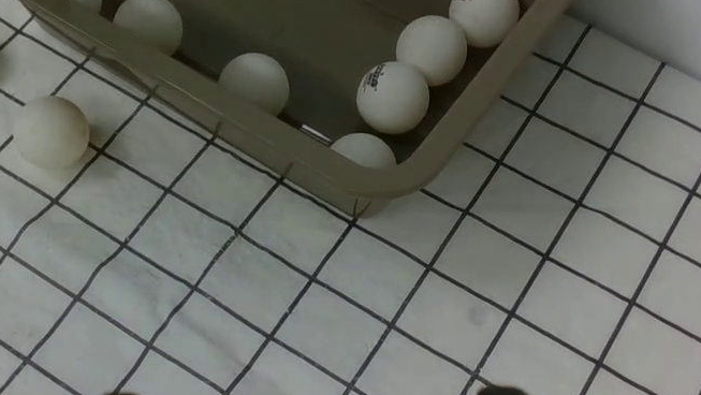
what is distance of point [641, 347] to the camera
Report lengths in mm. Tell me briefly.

That's 506 mm.

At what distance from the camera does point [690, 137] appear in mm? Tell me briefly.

573 mm, roughly.

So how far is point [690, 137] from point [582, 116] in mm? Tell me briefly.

Somewhere around 61 mm.

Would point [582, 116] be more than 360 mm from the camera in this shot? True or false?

True.

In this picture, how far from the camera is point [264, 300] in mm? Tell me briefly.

I'd estimate 508 mm.

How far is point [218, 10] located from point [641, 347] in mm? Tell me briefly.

Best guess: 314 mm.

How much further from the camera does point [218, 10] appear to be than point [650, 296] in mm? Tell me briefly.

Approximately 81 mm.

